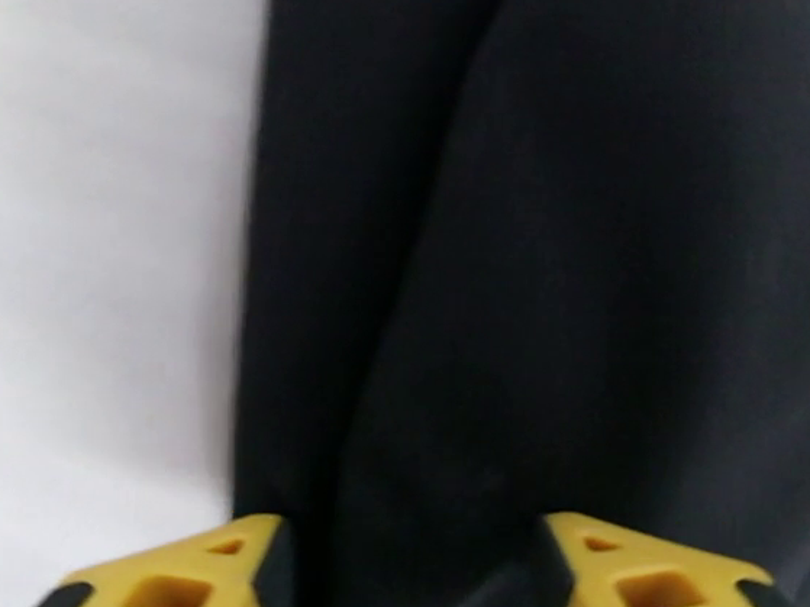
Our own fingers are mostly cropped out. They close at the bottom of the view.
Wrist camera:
Question: To center the black garment @ (606, 233) on the gripper's axis, what sideways and vertical motion is required?
[a] 2.9cm to the left and 4.7cm down [b] 2.9cm to the left and 4.7cm up [c] 2.9cm to the right and 4.7cm up [d] 2.9cm to the right and 4.7cm down
Answer: [c]

Question: In gripper-forward terms, how far away is the black garment @ (606, 233) from the tips?
[a] 5.8cm [b] 3.5cm [c] 2.1cm
Answer: [c]

